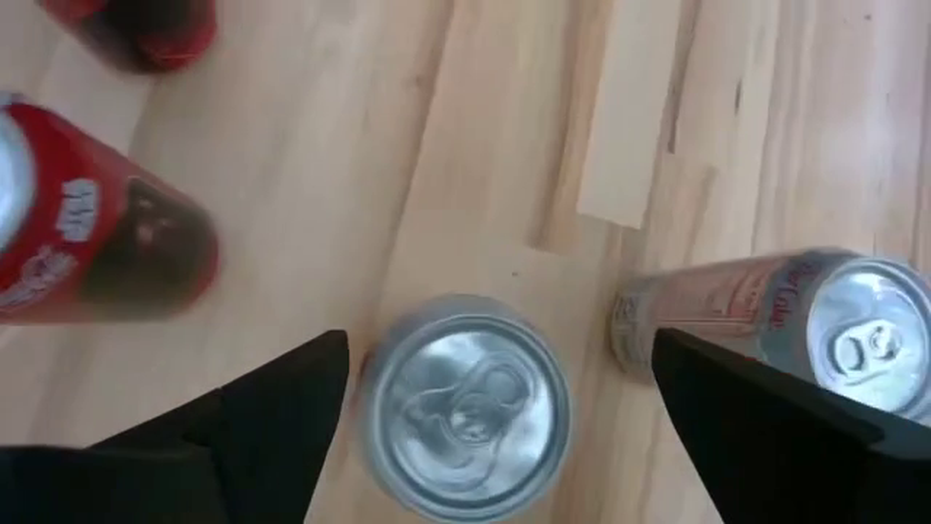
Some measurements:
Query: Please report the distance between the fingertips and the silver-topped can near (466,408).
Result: Around 0.9 inches, I'd say.
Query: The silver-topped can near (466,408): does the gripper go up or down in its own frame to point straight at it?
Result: The gripper should go down.
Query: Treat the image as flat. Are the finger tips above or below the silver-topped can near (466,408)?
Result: The finger tips appear above the silver-topped can near (466,408) in the image.
